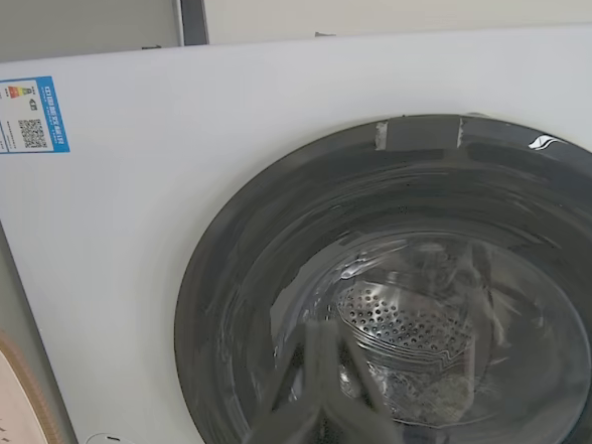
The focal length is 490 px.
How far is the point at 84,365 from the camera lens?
0.508m

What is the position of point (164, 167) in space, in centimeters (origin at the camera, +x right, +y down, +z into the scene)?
(-10.4, -4.2, 41.2)

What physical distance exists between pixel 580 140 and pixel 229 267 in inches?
10.76

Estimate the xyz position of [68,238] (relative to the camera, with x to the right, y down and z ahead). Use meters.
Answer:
(-0.203, 0.016, 0.457)

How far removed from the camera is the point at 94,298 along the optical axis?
1.559 feet

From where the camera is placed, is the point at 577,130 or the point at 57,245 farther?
the point at 57,245

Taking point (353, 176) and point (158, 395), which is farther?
point (158, 395)

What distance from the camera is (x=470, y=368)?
0.445 m

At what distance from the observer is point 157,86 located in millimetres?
391

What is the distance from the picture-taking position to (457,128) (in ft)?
1.088

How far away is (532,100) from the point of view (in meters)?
0.337

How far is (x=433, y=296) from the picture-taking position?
445 mm

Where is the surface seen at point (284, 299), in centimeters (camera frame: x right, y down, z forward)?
(-1.0, 6.6, 41.9)

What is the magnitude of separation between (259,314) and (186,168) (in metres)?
0.133

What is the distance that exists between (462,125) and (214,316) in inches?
9.71

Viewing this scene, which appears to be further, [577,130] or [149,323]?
[149,323]

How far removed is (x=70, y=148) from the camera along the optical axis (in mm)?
423

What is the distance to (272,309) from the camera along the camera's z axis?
421mm

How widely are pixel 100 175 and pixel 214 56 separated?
0.141 metres

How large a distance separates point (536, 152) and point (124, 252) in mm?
341

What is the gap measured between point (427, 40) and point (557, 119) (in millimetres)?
102
